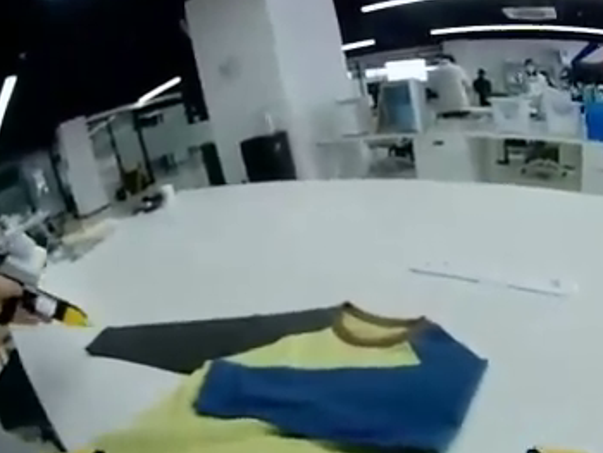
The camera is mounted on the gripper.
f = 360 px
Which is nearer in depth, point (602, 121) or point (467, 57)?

point (602, 121)

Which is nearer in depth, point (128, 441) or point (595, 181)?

point (128, 441)

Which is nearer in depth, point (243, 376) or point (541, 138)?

point (243, 376)

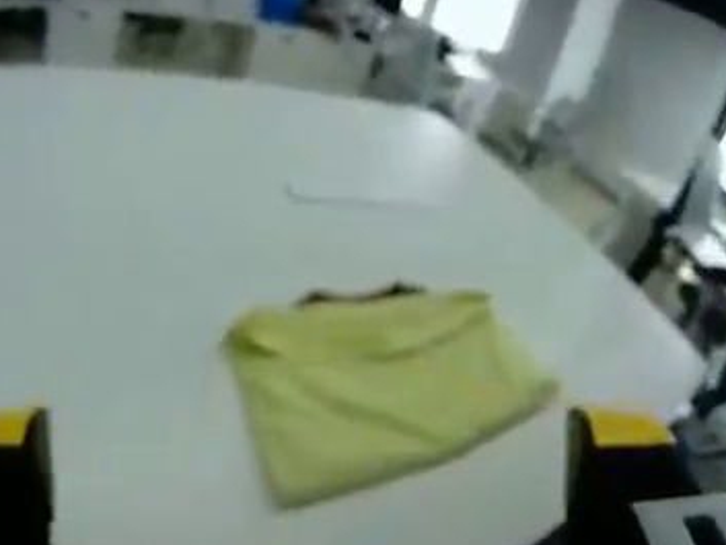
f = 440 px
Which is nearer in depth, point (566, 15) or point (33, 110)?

point (33, 110)

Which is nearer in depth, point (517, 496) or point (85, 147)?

point (517, 496)

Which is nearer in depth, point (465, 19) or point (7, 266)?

point (7, 266)

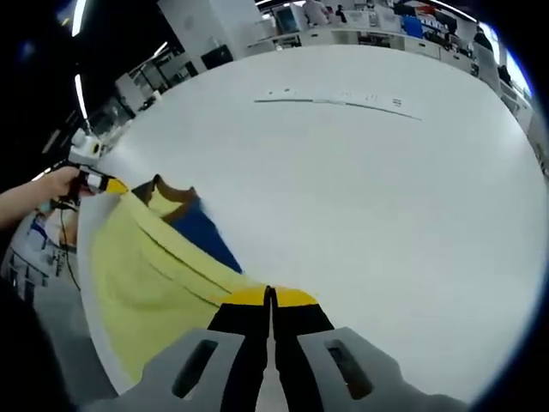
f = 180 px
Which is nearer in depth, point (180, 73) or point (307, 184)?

point (307, 184)

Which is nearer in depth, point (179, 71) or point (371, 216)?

point (371, 216)

